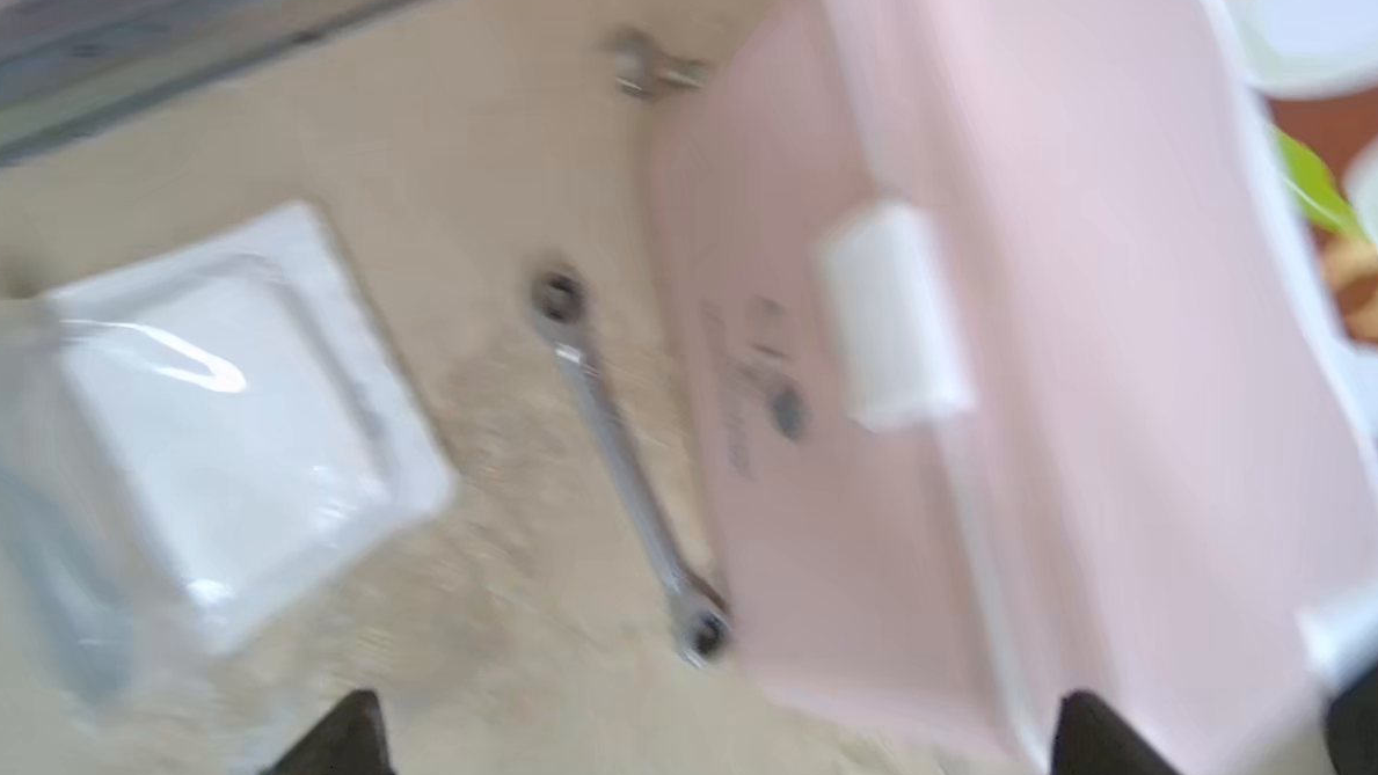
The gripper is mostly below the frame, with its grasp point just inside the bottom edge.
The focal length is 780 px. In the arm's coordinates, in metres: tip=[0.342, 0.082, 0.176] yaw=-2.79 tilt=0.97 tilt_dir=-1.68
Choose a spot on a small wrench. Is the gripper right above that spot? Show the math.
Small wrench: at (560, 295)
Spot straight below the gripper: (418, 670)
Gap right in the image ≈ 0.033 m
Gap up in the image ≈ 0.114 m
Image right, in the arm's axes = (cos(yaw), sin(yaw)) = (cos(-2.79), sin(-2.79)) = (-0.939, -0.344)
Image up, in the arm's axes = (-sin(yaw), cos(yaw)) = (0.344, -0.939)
Move = gap right · image right + gap up · image up = 0.033 · (-0.939, -0.344) + 0.114 · (0.344, -0.939) = (0.008, -0.118) m
Target = tip + move = (0.342, 0.082) + (0.008, -0.118) = (0.350, -0.036) m
Length of the move = √(0.008² + (-0.118)²) = 0.118 m
Lined up (within 0.02 m)? 0.118 ≥ 0.02, so no
